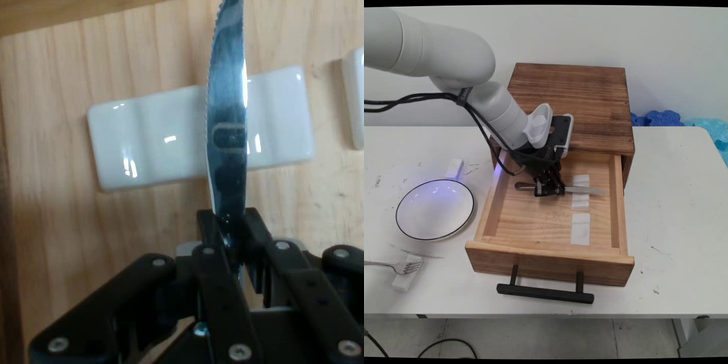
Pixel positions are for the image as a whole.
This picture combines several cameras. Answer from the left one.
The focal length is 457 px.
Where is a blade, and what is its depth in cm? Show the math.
Pixel: (227, 120)
Opposite edges: (206, 110), (246, 110)
Apparent size = 246 − 206 = 40 px
True size ≈ 1.5 cm
Distance from the camera = focal length × true size / apparent size = 457 × 1.5 / 40 = 17.1 cm
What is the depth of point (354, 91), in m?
0.207
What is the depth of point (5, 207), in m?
0.144
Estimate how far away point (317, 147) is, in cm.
21.9
